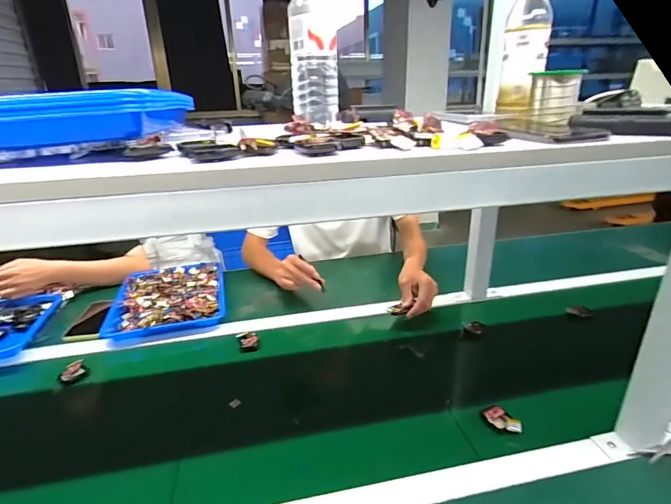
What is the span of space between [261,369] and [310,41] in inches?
35.07

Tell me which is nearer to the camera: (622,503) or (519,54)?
(622,503)

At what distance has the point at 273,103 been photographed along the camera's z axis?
2.866ft

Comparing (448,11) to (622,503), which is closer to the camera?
(622,503)

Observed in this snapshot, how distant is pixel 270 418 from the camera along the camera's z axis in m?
1.173

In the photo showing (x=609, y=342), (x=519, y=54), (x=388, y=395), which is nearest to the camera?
(x=519, y=54)

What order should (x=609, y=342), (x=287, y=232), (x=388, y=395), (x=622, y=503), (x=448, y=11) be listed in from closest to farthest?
(x=622, y=503) < (x=609, y=342) < (x=388, y=395) < (x=287, y=232) < (x=448, y=11)

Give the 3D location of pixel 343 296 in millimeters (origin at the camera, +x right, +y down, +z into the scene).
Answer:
(23, 127, 1149)

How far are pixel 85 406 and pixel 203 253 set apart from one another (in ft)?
2.476

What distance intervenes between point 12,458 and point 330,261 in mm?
988

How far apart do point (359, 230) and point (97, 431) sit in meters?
0.943

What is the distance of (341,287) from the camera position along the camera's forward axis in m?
1.162

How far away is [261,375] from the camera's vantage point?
1.168 m

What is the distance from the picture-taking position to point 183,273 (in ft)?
3.428

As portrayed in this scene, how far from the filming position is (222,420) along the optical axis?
1.199m

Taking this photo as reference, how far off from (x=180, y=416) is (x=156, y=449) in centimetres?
11.3

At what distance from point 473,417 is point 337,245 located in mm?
653

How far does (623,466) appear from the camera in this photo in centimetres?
50.5

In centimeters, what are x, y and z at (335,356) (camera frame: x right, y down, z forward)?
(0.1, 28.3, 109.4)

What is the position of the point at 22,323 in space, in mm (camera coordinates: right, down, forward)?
(-646, 146, 830)

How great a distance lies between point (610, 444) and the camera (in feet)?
1.782

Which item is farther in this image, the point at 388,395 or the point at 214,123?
the point at 388,395

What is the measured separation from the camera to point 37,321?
2.758 feet
